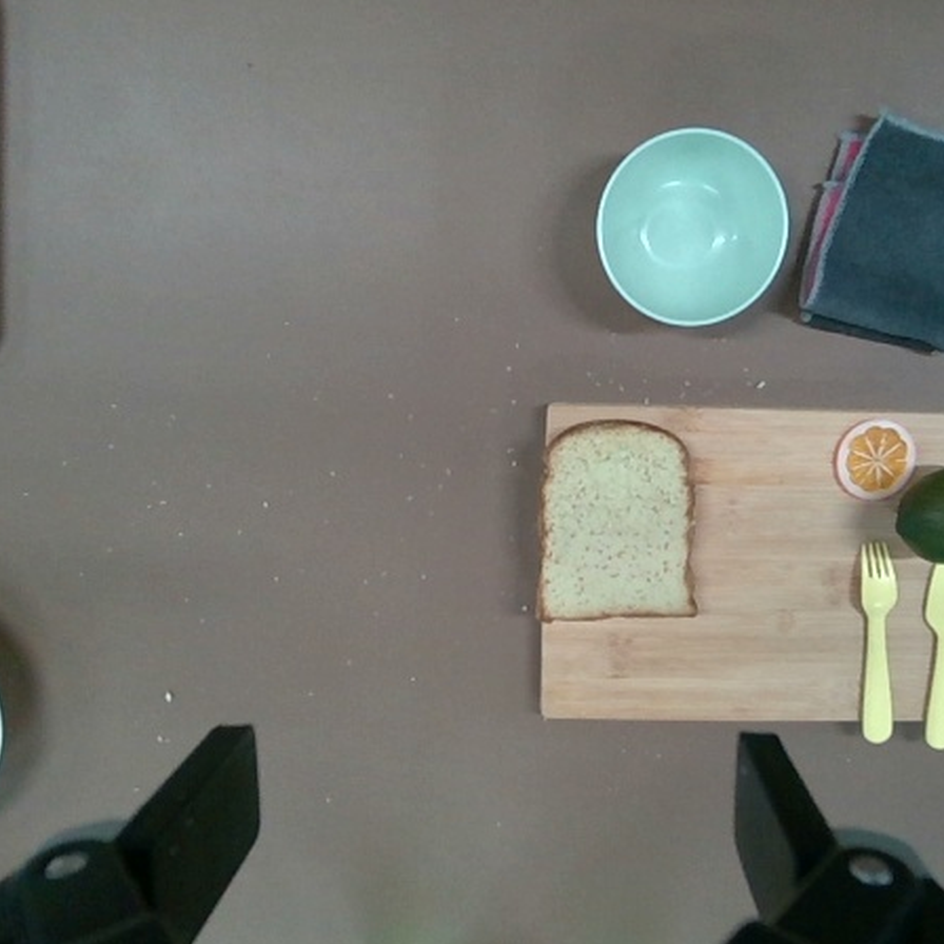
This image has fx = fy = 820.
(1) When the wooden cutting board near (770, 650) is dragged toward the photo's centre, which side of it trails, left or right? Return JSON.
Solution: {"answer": "right"}
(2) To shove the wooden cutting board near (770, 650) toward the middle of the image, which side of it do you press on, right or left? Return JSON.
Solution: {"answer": "right"}
